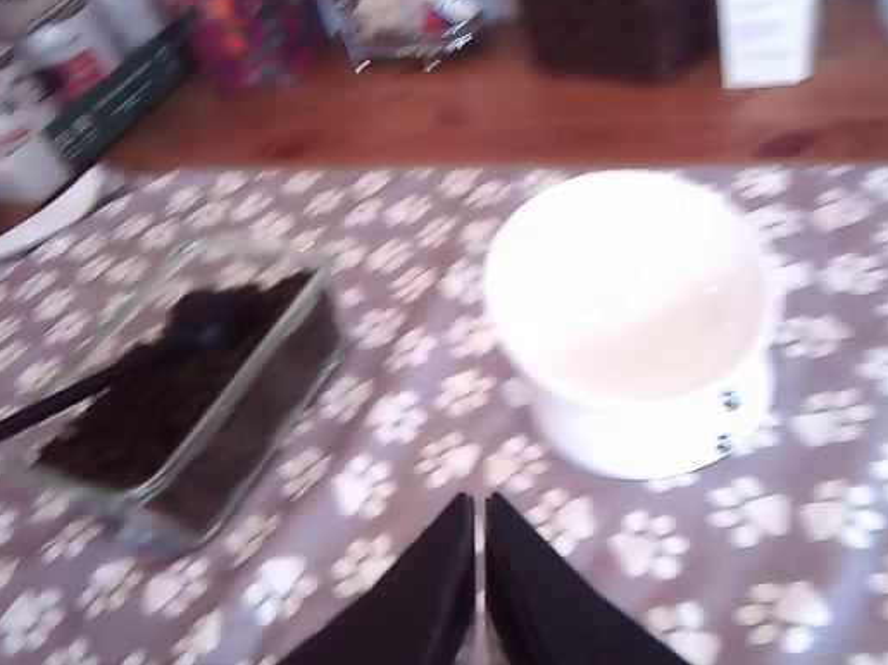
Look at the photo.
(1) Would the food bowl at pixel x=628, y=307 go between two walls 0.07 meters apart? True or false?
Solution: False.
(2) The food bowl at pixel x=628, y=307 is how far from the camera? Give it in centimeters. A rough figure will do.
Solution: 39 centimeters.
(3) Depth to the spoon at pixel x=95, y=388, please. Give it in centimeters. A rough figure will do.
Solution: 42 centimeters.
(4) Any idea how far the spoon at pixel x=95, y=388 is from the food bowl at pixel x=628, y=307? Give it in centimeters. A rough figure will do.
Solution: 29 centimeters.
